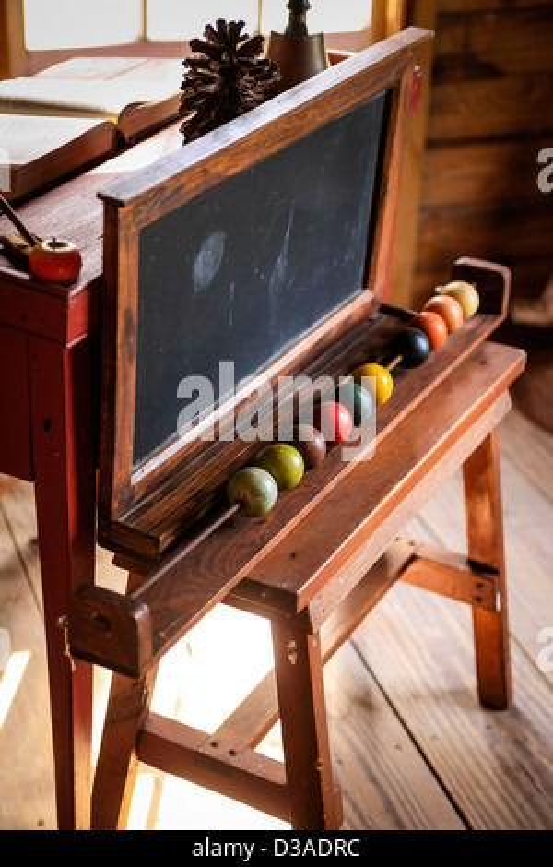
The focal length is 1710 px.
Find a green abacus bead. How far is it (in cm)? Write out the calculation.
Pixel: (253, 491)
Edge pixels: (235, 475), (271, 508)
Apparent size = √((271 - 235)² + (508 - 475)²) = 49 px
True size ≈ 4.7 cm
Distance from the camera = focal length × true size / apparent size = 1710 × 4.7 / 49 = 164.0 cm
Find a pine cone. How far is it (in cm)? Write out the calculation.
Pixel: (223, 78)
Edge pixels: (185, 142), (247, 35)
Apparent size = √((247 - 185)² + (142 - 35)²) = 124 px
True size ≈ 12.1 cm
Distance from the camera = focal length × true size / apparent size = 1710 × 12.1 / 124 = 166.9 cm
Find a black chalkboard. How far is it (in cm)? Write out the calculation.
Pixel: (255, 266)
Edge pixels: (133, 458), (384, 93)
Apparent size = √((384 - 133)² + (458 - 93)²) = 443 px
True size ≈ 44.1 cm
Distance from the camera = focal length × true size / apparent size = 1710 × 44.1 / 443 = 170.2 cm
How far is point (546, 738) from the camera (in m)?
2.21
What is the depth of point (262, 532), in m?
1.63
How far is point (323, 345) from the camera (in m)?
1.88
